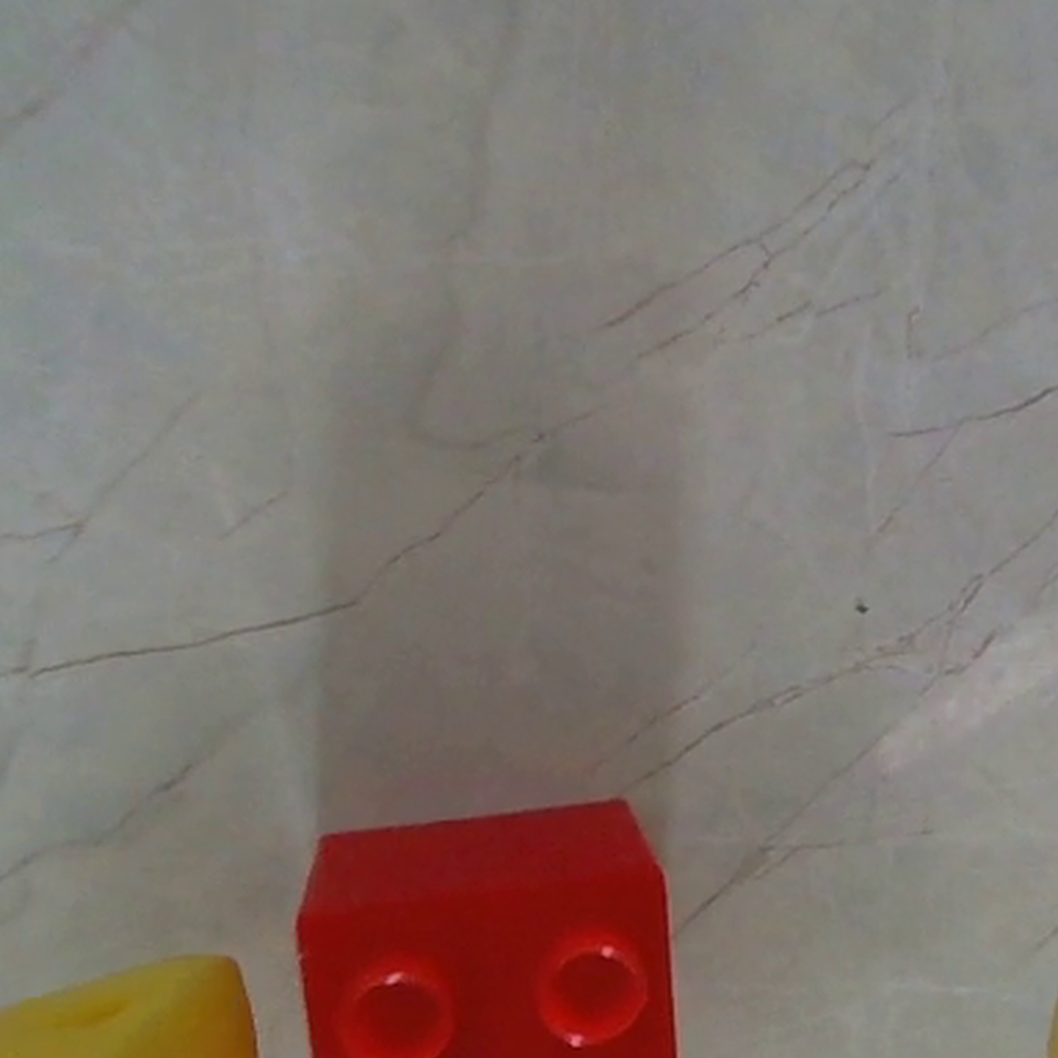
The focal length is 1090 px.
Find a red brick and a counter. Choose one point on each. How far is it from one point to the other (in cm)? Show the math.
Red brick: at (490, 1028), depth ≈ 8.9 cm
Counter: at (882, 352), depth ≈ 11.1 cm
Gap in the image plane ≈ 7.1 cm
Depth gap = 11.1 - 8.9 = 2.2 cm
Distance = sqrt(gap in the image plane^2 + depth gap^2) = sqrt(7.1^2 + 2.2^2) = 7.4 cm
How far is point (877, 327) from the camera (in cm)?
11.0
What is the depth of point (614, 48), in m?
0.102
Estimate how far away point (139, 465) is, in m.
0.099
